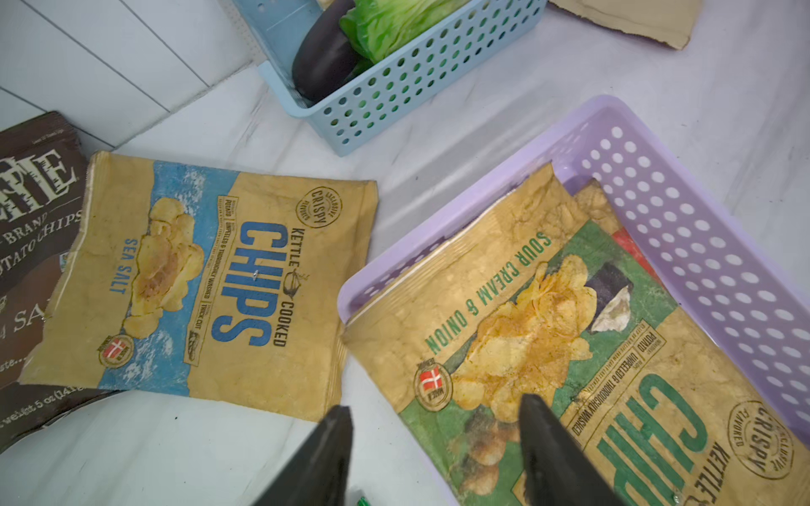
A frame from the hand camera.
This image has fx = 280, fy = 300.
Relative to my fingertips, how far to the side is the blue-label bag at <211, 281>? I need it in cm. I'd say 19.6 cm to the left.
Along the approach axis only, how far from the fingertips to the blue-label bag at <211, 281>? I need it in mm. It's 167 mm.
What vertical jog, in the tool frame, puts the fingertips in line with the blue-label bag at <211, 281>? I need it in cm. Shift 5.4 cm down.
